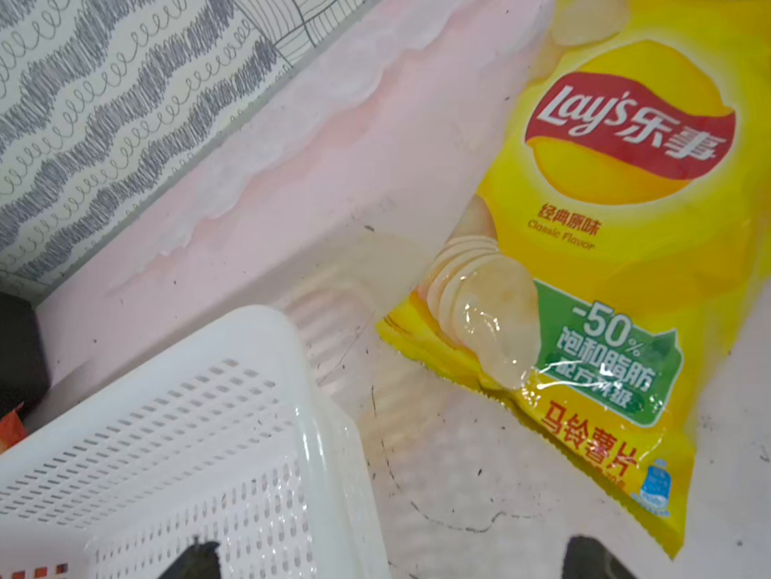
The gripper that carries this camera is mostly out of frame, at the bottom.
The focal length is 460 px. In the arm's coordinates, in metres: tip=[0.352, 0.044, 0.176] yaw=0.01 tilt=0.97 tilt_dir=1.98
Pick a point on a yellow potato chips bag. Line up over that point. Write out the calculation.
Yellow potato chips bag: pixel (703, 113)
Spot straight below the gripper: (546, 536)
Offset right in the picture ≈ 0.093 m
Offset up in the picture ≈ 0.149 m
Picture right, in the arm's axes = (cos(yaw), sin(yaw)) = (cos(0.01), sin(0.01)) = (1.000, 0.010)
Picture up, in the arm's axes = (-sin(yaw), cos(yaw)) = (-0.010, 1.000)
Move = offset right × picture right + offset up × picture up = 0.093 × (1.000, 0.010) + 0.149 × (-0.010, 1.000) = (0.092, 0.150) m
New position = tip + move = (0.352, 0.044) + (0.092, 0.150) = (0.444, 0.194) m
Distance to move = √(0.092² + 0.150²) = 0.176 m
Already lined up (within 0.02 m)? 0.176 ≥ 0.02, so no
